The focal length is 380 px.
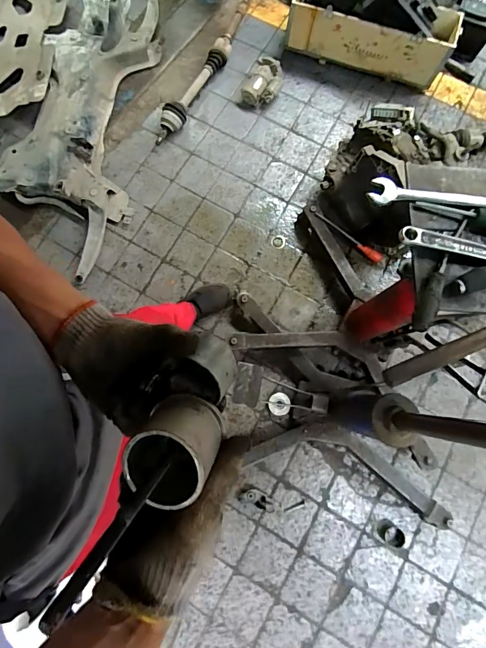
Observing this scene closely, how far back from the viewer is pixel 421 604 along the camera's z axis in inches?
52.07

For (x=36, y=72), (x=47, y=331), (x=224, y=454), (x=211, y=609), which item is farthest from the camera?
(x=36, y=72)

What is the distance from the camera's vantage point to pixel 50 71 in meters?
1.449

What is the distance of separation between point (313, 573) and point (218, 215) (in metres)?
1.277

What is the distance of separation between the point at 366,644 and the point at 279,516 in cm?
43.6

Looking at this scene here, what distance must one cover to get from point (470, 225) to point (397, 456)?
3.289ft

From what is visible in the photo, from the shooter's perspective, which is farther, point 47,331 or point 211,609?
point 211,609

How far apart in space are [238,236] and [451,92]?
113.3cm

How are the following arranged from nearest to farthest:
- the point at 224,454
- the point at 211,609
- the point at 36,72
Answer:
the point at 224,454, the point at 211,609, the point at 36,72

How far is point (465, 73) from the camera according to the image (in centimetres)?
159.9

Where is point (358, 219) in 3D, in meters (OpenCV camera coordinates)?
(0.423, -0.396, 1.408)

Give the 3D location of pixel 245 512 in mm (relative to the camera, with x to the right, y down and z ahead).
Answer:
(2, 605, 1327)

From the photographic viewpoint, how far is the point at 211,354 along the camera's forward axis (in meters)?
0.347

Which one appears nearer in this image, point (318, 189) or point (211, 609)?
point (211, 609)

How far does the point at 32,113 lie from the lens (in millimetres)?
1492

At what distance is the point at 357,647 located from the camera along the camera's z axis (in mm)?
1302

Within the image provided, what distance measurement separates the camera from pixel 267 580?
1.317m

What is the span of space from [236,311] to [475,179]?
93.1 centimetres

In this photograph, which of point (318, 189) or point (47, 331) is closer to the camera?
point (47, 331)

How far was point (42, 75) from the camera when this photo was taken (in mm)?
1460

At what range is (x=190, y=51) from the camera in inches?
63.19

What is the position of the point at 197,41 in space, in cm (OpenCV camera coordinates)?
(-20.6, -127.7, 159.2)

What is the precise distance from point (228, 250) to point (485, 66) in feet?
4.558
